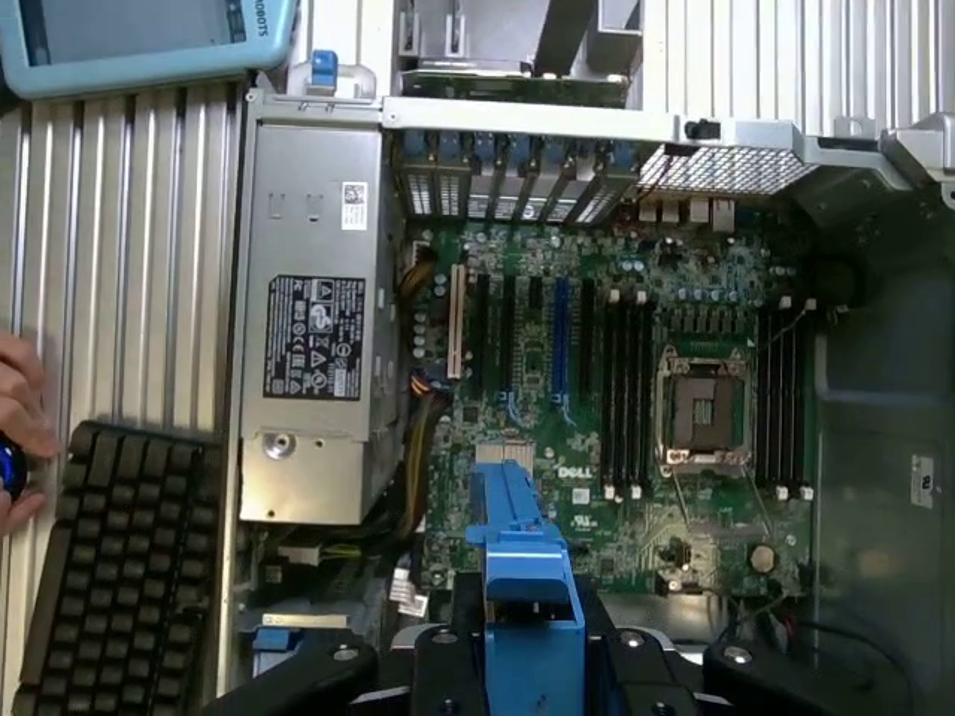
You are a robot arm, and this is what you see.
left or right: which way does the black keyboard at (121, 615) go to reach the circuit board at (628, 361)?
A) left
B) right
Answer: B) right
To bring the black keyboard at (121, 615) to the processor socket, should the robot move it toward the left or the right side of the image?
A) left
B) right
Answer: B) right
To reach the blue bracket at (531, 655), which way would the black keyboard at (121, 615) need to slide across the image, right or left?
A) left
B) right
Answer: B) right
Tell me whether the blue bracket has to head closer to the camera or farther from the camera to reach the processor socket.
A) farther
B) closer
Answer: A) farther
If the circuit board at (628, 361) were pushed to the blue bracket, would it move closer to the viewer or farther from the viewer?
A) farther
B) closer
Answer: B) closer
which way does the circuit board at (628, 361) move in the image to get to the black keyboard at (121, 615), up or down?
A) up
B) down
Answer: B) down
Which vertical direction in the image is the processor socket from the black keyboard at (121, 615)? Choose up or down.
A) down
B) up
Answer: B) up
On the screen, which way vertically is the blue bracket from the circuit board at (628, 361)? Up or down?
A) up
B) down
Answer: B) down
